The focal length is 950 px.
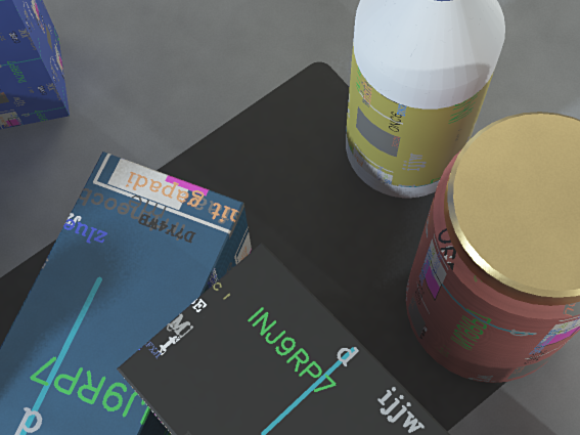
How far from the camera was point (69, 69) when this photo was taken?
1.831ft

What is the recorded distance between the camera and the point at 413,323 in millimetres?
481

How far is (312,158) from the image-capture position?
0.53 m

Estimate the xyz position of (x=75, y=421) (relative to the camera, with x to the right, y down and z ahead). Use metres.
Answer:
(-0.093, 0.088, 0.414)

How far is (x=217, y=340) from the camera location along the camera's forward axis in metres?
0.33

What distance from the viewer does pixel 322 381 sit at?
321 mm

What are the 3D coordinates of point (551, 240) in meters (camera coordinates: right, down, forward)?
(0.100, 0.009, 0.359)

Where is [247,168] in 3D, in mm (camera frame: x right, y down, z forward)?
(-24, -28, 531)

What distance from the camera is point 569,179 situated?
1.209 feet

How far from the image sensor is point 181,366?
32.3 centimetres

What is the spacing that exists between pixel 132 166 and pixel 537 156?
0.637 ft

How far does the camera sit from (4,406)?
41.7cm

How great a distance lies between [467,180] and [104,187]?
0.18m

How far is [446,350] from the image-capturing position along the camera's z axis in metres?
0.46
